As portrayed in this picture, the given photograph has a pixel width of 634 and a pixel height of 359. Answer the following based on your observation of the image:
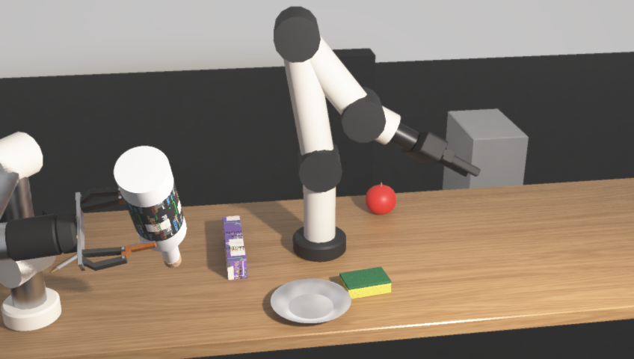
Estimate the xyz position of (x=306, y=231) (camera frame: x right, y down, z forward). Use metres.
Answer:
(-0.023, 0.109, 1.610)

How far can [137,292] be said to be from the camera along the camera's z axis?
1.497 meters

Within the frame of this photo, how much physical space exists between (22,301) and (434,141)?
822mm

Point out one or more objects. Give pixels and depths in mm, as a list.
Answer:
- box (234, 247): 1570 mm
- plate (310, 301): 1459 mm

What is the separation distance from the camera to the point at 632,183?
1.953 metres

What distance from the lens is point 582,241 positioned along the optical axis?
1678 millimetres

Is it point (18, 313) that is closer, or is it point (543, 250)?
point (18, 313)

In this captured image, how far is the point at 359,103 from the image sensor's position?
148.0 cm

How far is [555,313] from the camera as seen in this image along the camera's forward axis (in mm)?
1429

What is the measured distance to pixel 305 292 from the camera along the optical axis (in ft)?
4.868

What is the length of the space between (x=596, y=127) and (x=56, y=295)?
163.89 inches

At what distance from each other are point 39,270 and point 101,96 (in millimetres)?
4323

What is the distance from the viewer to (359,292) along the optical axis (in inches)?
57.81

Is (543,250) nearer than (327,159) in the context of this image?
No

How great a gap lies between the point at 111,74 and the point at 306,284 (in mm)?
4871

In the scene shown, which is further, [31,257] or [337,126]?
[337,126]

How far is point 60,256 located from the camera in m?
1.625

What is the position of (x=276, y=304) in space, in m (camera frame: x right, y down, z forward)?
(-0.076, 0.231, 1.431)
